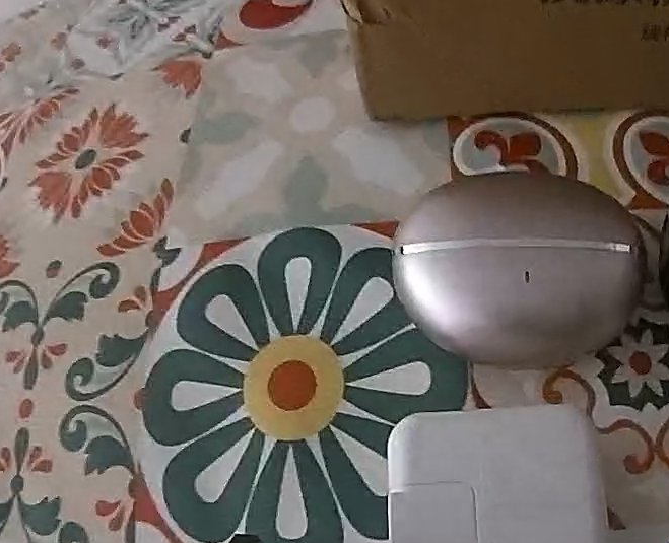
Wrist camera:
- distance from camera to the metallic oval case near (522,279)? [centimetres]
- 13.3 cm
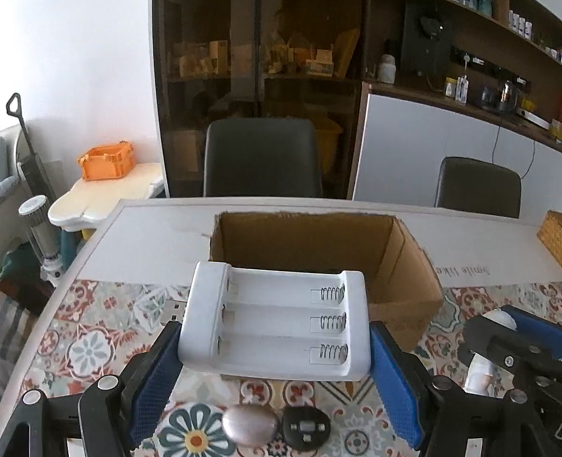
- distance from camera to the white battery charger near (277,323)? [centimetres]
- 11.1 cm
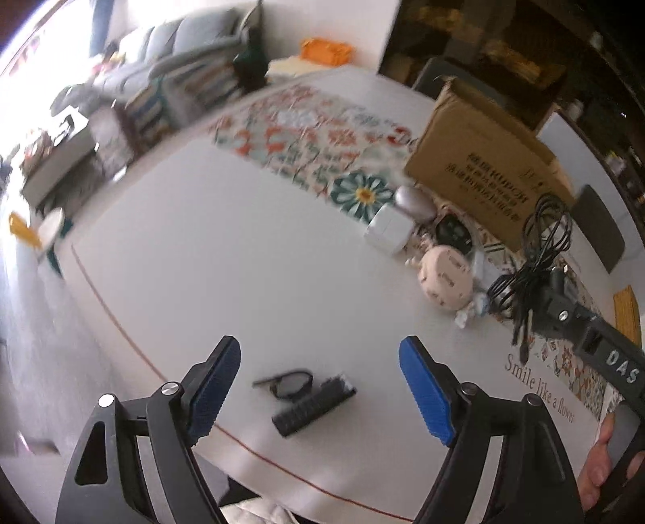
- distance from camera to the white table near (225,258)? [centimetres]
- 24.0 cm
